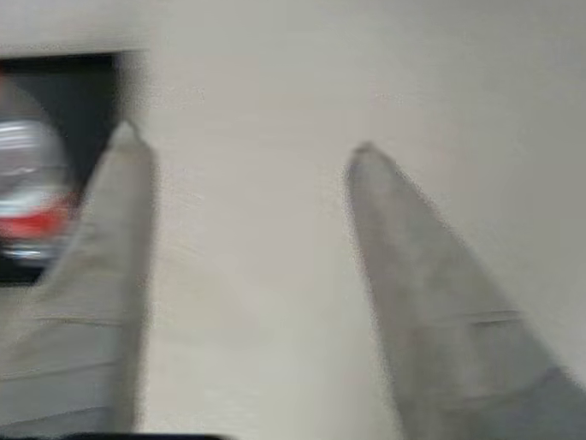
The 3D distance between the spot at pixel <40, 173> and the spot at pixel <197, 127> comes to 174 mm.
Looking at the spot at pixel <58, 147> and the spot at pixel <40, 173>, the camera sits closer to the spot at pixel <40, 173>.
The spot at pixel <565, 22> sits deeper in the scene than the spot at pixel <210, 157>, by 103 mm.
